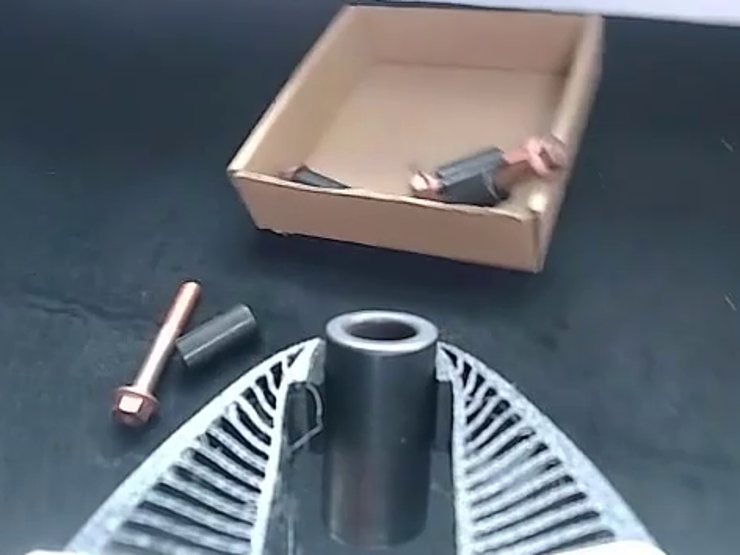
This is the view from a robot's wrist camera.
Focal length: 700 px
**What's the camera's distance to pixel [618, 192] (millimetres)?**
336 mm.

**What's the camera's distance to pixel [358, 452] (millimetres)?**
117 mm.

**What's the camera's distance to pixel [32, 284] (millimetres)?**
372 mm.

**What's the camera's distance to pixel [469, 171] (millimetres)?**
332 mm.

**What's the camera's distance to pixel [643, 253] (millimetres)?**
310 mm.

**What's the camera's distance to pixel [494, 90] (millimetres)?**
400 mm.

